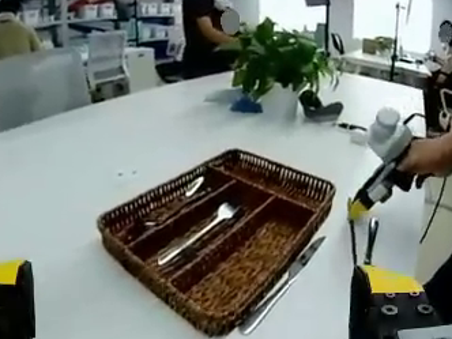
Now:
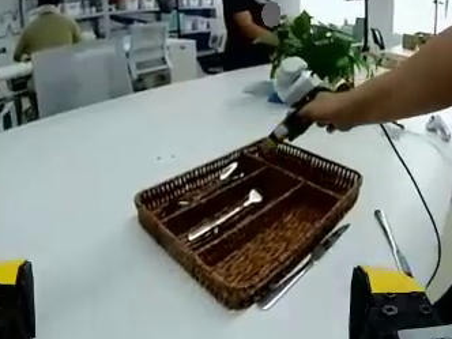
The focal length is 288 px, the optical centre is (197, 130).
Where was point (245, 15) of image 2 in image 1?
[206, 21]
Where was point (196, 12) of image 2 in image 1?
[155, 20]
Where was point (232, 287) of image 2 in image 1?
[211, 315]
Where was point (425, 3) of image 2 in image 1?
[386, 8]
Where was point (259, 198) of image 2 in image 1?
[229, 214]
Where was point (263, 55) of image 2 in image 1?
[223, 62]
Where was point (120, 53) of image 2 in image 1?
[78, 63]
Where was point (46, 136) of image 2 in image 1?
[8, 150]
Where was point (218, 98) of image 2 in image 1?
[179, 108]
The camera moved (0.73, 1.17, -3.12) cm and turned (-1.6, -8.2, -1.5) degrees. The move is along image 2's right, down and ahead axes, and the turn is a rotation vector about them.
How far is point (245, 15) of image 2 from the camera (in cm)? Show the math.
In image 1: (206, 21)
Lens distortion: too large to triangulate
Depth by eye ≈ 158.1 cm
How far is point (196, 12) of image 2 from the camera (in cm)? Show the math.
In image 1: (155, 20)
Lens distortion: too large to triangulate
Depth by eye ≈ 573.5 cm
